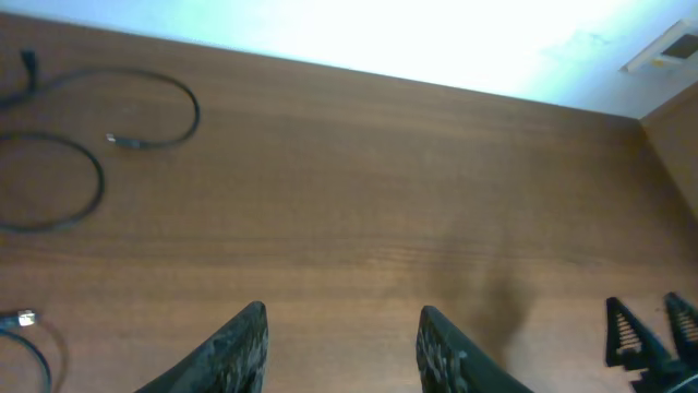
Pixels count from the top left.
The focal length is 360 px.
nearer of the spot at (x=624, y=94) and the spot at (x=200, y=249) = spot at (x=200, y=249)
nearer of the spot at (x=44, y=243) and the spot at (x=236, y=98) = spot at (x=44, y=243)
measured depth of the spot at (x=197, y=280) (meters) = 0.466
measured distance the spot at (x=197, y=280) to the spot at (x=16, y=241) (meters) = 0.214
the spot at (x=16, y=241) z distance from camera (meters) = 0.424
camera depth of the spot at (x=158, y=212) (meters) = 0.490
